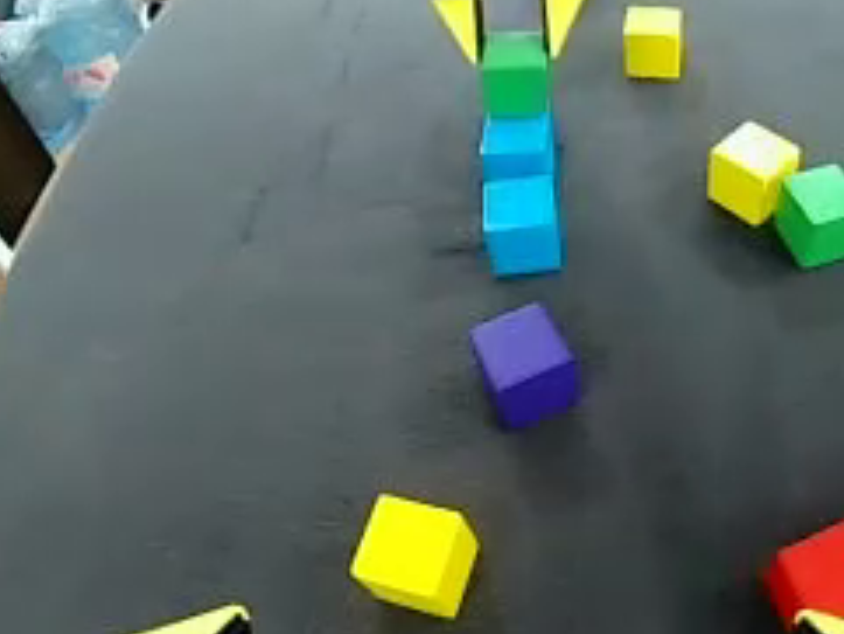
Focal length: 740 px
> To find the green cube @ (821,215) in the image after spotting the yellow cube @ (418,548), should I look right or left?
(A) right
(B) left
(A)
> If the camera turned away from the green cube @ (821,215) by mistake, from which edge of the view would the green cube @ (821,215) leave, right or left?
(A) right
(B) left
(A)
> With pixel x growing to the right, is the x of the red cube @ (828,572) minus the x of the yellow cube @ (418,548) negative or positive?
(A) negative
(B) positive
(B)
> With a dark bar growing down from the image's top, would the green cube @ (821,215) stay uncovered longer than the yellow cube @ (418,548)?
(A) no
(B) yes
(A)
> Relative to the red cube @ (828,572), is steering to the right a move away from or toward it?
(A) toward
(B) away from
(A)
